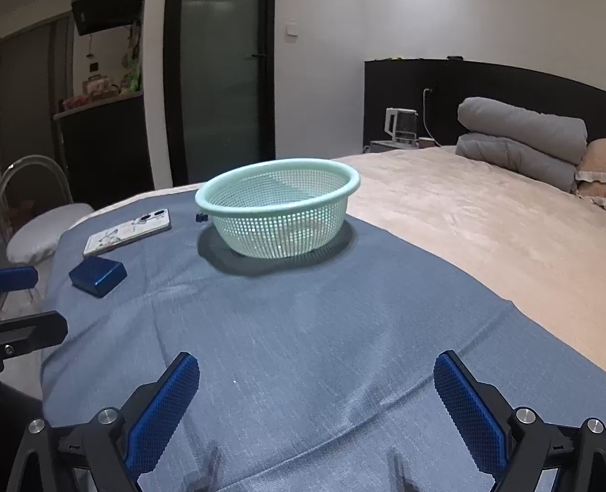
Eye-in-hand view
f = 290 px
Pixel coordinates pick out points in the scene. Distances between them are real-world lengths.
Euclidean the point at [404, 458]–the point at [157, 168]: 172 centimeters
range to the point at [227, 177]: 42 centimeters
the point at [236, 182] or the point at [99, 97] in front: the point at [236, 182]
